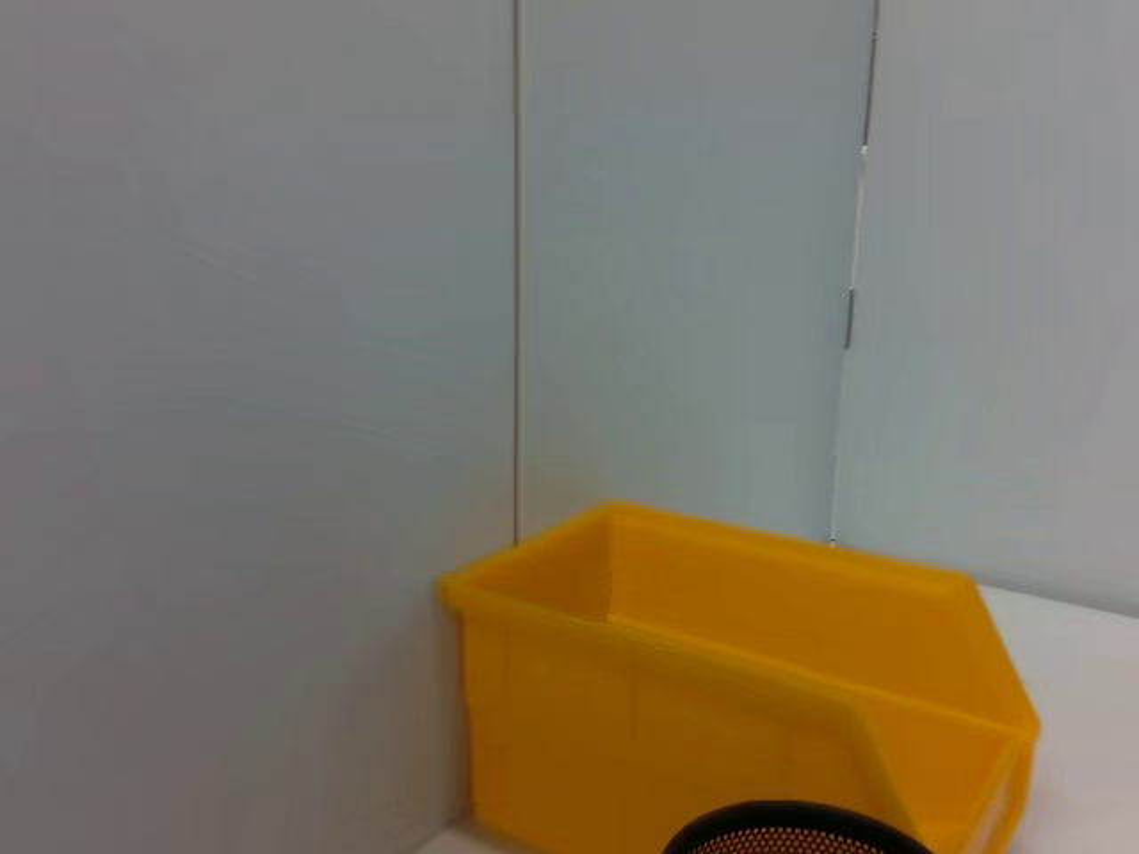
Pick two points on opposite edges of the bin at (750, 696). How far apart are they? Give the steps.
Actual size ≈ 23.6 cm
Edges: (461, 678), (1020, 678)
Apparent size = 1020 - 461 = 559 px
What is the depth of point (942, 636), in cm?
47.1
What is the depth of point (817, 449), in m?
0.801
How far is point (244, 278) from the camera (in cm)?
35.3
